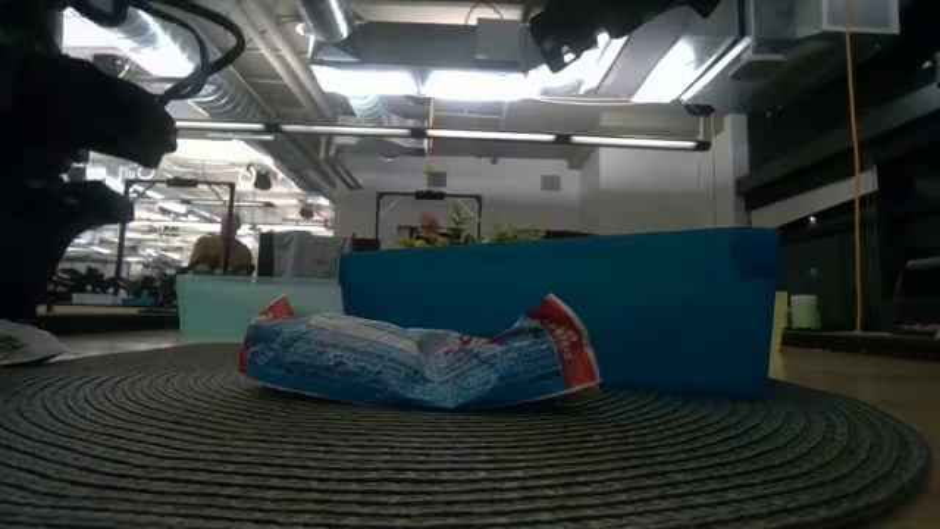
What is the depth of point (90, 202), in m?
0.333
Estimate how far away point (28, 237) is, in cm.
27.4
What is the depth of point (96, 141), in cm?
27.1
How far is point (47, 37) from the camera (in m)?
0.271
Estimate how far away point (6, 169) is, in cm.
26.1
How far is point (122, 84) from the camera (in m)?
0.250
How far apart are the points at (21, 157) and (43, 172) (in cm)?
1.9
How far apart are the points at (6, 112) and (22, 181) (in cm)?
5.5
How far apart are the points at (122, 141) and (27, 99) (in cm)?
4.3
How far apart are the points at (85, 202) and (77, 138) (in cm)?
7.4
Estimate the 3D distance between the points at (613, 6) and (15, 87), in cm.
37.9
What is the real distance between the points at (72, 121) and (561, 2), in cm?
32.3
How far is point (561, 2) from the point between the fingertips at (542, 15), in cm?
1.7
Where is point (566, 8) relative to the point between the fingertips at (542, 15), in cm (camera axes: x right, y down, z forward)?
1.6, -0.1, -0.9
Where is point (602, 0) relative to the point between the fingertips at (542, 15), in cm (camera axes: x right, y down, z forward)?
4.6, -1.0, -0.2
